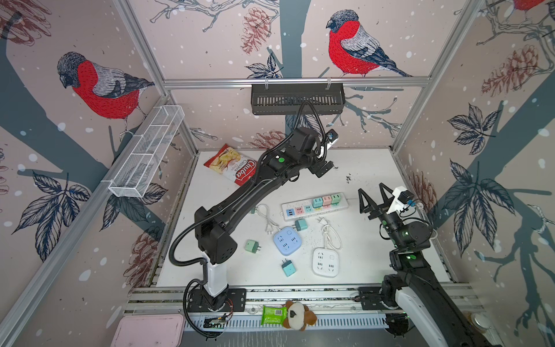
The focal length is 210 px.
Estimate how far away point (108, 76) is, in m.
0.693
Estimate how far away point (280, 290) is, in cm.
78.2
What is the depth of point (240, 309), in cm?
72.9
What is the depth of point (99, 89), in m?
0.656
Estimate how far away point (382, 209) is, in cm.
64.3
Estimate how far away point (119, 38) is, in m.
0.733
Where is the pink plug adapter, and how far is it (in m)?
(327, 200), 0.936 m
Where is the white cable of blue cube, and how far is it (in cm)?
(267, 219), 94.8 cm
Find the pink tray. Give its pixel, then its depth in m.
(133, 330), 0.673 m
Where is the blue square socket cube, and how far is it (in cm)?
(288, 241), 86.3 cm
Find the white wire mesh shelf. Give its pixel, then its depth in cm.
(133, 180), 70.6 cm
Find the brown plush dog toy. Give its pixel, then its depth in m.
(299, 316), 0.689 m
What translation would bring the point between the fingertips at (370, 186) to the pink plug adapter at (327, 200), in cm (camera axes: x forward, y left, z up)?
20.9, 10.6, -7.9
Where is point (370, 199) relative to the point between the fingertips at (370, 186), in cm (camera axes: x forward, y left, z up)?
-6.9, 2.8, -3.4
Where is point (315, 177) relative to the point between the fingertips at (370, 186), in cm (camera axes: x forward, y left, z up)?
-2.4, 19.5, 3.2
